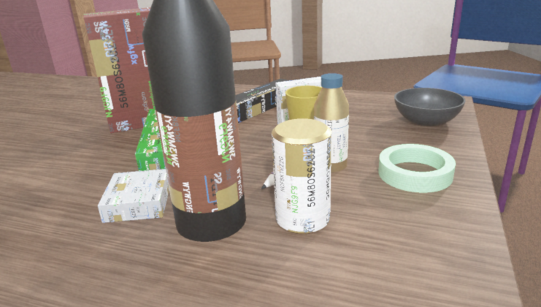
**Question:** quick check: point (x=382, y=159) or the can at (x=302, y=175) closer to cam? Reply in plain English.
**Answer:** Comparing point (x=382, y=159) with the can at (x=302, y=175), the nearer to the camera is the can at (x=302, y=175).

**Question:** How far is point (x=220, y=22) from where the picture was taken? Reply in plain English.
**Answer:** Relative to the camera, point (x=220, y=22) sits at a depth of 0.417 meters.

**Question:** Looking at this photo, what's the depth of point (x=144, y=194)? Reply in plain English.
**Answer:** From the lens, point (x=144, y=194) is about 0.546 meters away.

